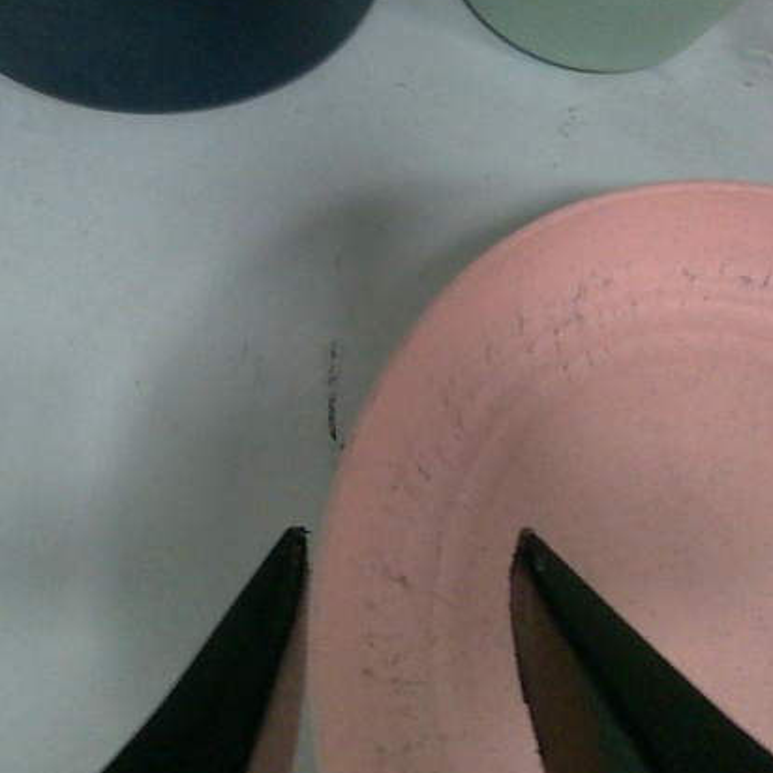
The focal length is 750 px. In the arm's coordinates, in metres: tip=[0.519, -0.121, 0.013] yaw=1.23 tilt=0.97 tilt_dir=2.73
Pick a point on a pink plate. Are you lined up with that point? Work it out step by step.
Pink plate: pixel (672, 379)
Where the gripper would land if it went straight down: (336, 599)
Gap right in the picture ≈ 0.094 m
Gap up in the picture ≈ 0.063 m
Picture right, in the arm's axes = (cos(yaw), sin(yaw)) = (cos(1.23), sin(1.23)) = (0.334, 0.942)
Picture up, in the arm's axes = (-sin(yaw), cos(yaw)) = (-0.942, 0.334)
Move = gap right × picture right + gap up × picture up = 0.094 × (0.334, 0.942) + 0.063 × (-0.942, 0.334) = (-0.028, 0.110) m
New position = tip + move = (0.519, -0.121) + (-0.028, 0.110) = (0.491, -0.011) m
Distance to move = √((-0.028)² + 0.110²) = 0.114 m
Lined up (within 0.02 m)? 0.114 ≥ 0.02, so no
